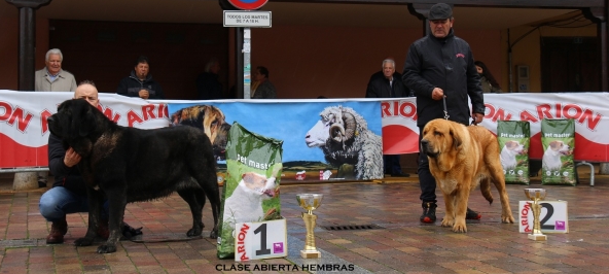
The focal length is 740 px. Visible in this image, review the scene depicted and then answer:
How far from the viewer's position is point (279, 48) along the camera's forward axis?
14883 millimetres

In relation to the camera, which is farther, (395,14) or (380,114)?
(395,14)

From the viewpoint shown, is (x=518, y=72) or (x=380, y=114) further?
(x=518, y=72)

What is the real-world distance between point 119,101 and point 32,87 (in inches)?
51.9

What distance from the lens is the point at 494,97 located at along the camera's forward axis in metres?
11.0

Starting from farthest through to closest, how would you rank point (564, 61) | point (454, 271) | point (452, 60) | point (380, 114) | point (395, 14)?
point (564, 61), point (395, 14), point (380, 114), point (452, 60), point (454, 271)

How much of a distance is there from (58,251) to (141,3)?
24.7 ft

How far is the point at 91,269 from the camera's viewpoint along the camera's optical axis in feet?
15.9

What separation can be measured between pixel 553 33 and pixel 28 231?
12445mm

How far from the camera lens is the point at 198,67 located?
14623 mm

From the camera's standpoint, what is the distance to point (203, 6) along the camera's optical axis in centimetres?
1248

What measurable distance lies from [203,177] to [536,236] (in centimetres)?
265

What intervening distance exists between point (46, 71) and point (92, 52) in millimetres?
3800

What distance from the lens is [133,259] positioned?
17.0ft

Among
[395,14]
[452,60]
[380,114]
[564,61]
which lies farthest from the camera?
[564,61]

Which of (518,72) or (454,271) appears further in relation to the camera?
(518,72)

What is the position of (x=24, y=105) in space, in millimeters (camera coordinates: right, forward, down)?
(-3524, 9355, -394)

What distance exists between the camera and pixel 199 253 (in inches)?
211

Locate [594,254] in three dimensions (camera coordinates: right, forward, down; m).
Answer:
(2.07, 5.31, 0.84)

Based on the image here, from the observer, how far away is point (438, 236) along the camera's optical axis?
6063 millimetres

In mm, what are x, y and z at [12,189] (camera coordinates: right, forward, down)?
(-3875, 9885, 690)

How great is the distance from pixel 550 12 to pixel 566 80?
2937mm

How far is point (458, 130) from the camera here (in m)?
6.20
